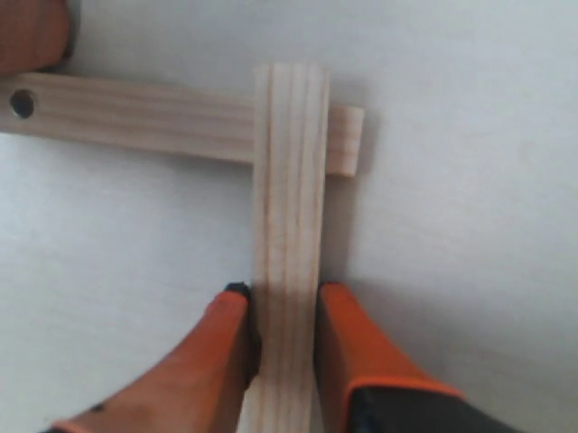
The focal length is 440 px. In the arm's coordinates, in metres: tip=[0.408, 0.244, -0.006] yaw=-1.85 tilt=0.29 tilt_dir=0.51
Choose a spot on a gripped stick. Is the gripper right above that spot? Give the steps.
Gripped stick: pixel (289, 179)
Where the gripper would land: (285, 315)
Offset right in the picture: about 0.003 m
Offset up in the picture: about 0.038 m
Picture right, in the arm's axes = (cos(yaw), sin(yaw)) = (cos(-1.85), sin(-1.85)) = (-0.276, -0.961)
Picture up, in the arm's axes = (-sin(yaw), cos(yaw)) = (0.961, -0.276)
Move = offset right * picture right + offset up * picture up = 0.003 * (-0.276, -0.961) + 0.038 * (0.961, -0.276) = (0.036, -0.013) m
New position = tip + move = (0.408, 0.244) + (0.036, -0.013) = (0.444, 0.231) m
Distance to move = sqrt(0.036^2 + (-0.013)^2) = 0.038 m
Lined up (within 0.02 m)? 0.038 >= 0.02, so no
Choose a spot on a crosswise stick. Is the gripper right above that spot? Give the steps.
Crosswise stick: pixel (136, 113)
Where the gripper would land: (285, 315)
Offset right in the picture: about -0.036 m
Offset up in the picture: about 0.052 m
Picture right, in the arm's axes = (cos(yaw), sin(yaw)) = (cos(-1.85), sin(-1.85)) = (-0.276, -0.961)
Picture up, in the arm's axes = (-sin(yaw), cos(yaw)) = (0.961, -0.276)
Move = offset right * picture right + offset up * picture up = -0.036 * (-0.276, -0.961) + 0.052 * (0.961, -0.276) = (0.060, 0.020) m
New position = tip + move = (0.408, 0.244) + (0.060, 0.020) = (0.468, 0.264) m
Distance to move = sqrt(0.060^2 + 0.020^2) = 0.063 m
Lined up (within 0.02 m)? 0.063 >= 0.02, so no
